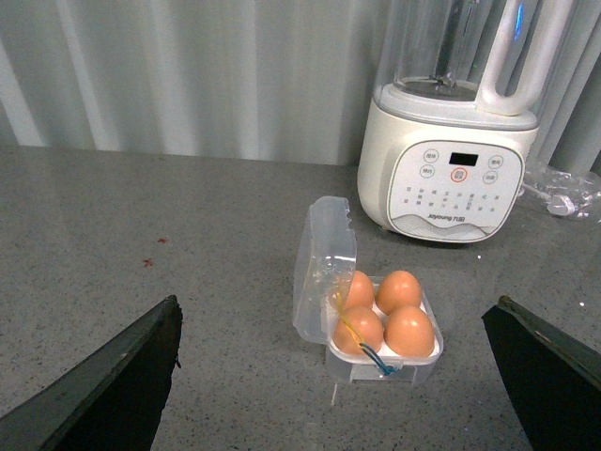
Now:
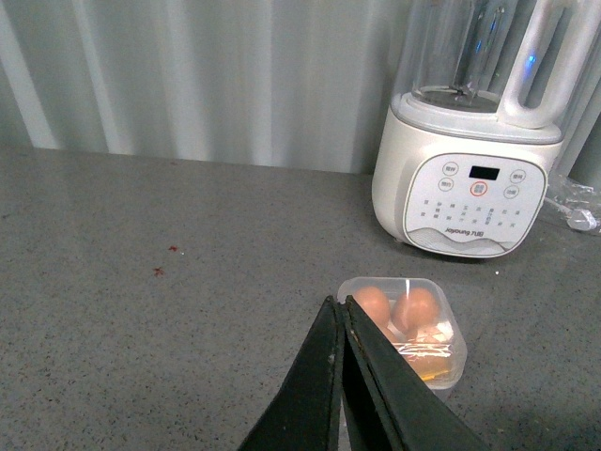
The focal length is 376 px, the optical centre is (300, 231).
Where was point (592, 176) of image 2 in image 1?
[570, 162]
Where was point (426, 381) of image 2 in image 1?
[408, 360]
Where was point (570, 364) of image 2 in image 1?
hidden
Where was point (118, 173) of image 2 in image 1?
[106, 169]
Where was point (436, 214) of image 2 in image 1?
[418, 201]
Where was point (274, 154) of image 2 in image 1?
[261, 148]
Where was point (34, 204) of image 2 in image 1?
[21, 200]
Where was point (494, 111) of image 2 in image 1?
[472, 99]
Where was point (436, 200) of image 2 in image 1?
[418, 187]
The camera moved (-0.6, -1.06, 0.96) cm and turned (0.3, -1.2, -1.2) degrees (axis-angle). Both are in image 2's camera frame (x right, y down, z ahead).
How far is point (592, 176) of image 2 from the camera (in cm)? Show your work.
Match in image 1: (570, 162)
Lens distortion: small
Corrected for the turn = (570, 162) rotated by (-0.3, 1.2, 1.2) degrees = (583, 169)
Disparity in x = 583 - 592 = -9 px, too small to triangulate
Depth by eye ≈ 61.3 cm
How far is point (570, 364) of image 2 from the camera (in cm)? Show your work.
Match in image 1: hidden, so can't triangulate
Depth by eye ≈ 34.8 cm
